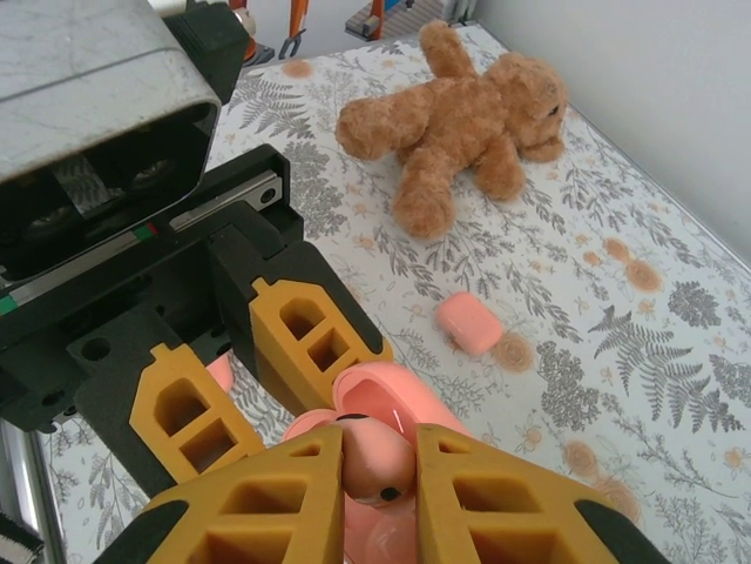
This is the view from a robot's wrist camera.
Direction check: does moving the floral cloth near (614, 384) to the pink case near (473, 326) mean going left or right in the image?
Left.
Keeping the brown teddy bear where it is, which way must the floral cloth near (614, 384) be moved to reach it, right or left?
Left.
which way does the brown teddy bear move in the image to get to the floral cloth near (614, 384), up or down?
Down.
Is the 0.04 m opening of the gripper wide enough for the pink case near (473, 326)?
Nope.
